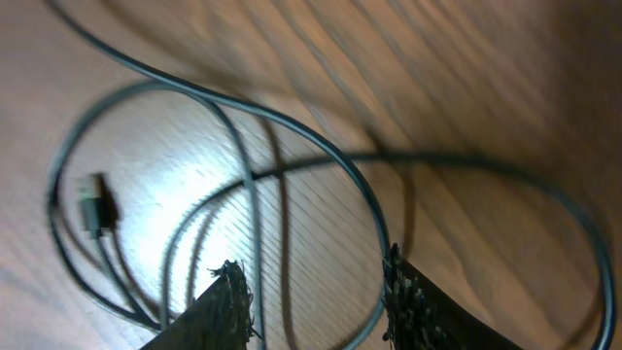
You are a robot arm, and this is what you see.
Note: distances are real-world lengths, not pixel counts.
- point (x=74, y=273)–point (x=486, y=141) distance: 0.24 m
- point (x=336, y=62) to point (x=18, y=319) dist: 0.25 m
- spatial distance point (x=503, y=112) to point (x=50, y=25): 0.24 m
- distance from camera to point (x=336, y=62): 0.15 m
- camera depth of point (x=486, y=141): 0.15 m
